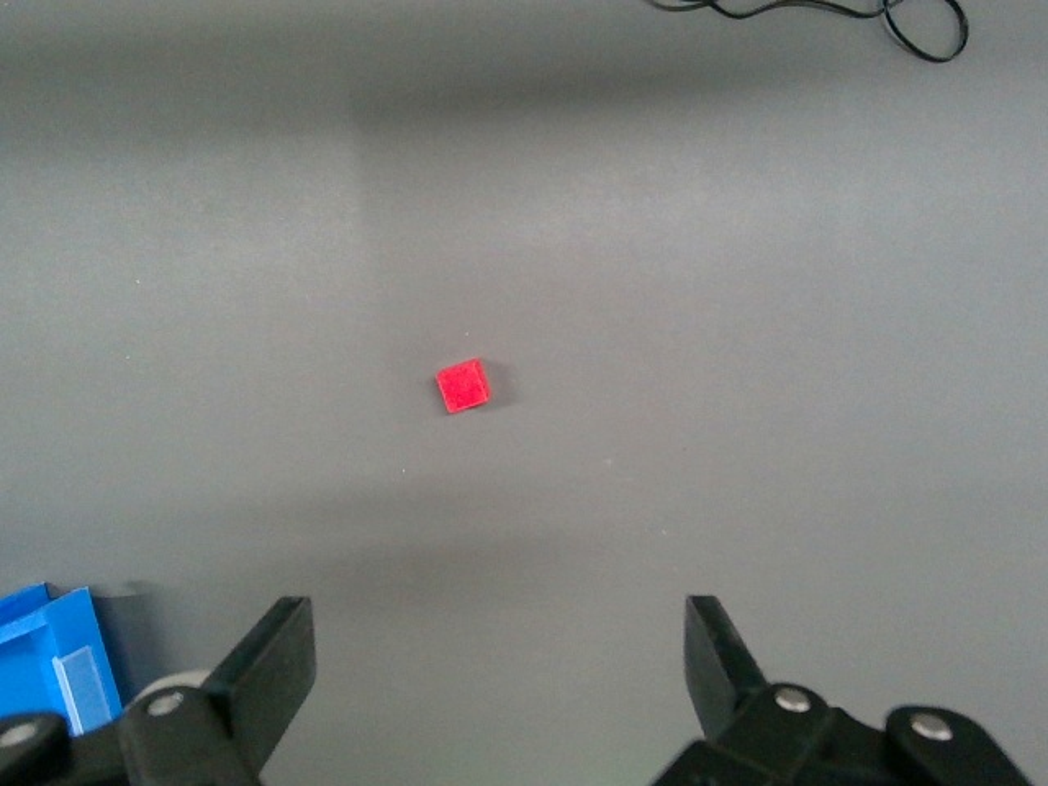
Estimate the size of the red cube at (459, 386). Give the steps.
True size ≈ 4.1 cm
Opposite edges: (441, 392), (485, 379)
Size in pixels = √((485 − 441)² + (392 − 379)²) = 46 px
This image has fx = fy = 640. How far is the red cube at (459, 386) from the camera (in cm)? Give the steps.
Depth = focal length × true size ÷ size in pixels = 640 × 4.1 ÷ 46 = 57.0 cm
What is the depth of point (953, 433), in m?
0.58
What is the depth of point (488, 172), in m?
0.55
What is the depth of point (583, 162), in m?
0.55
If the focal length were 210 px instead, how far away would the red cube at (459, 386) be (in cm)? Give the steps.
Depth = focal length × true size ÷ size in pixels = 210 × 4.1 ÷ 46 = 18.7 cm
